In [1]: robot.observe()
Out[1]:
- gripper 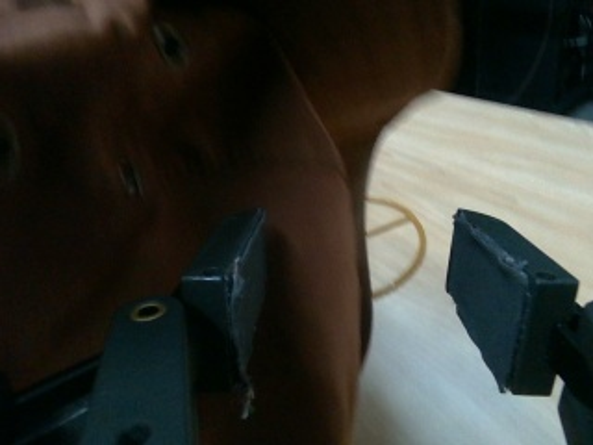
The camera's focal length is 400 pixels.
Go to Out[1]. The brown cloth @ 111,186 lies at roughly 12.9 cm from the camera.
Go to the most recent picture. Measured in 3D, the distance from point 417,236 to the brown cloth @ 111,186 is 33.2 cm.
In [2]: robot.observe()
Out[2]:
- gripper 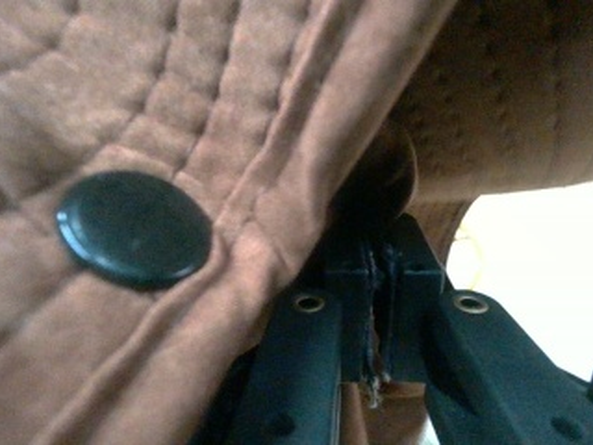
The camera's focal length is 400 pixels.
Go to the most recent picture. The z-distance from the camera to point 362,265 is 7.9 cm.
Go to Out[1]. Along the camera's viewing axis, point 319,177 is 13.8 cm out.
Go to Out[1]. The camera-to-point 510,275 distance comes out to 7.3 cm.
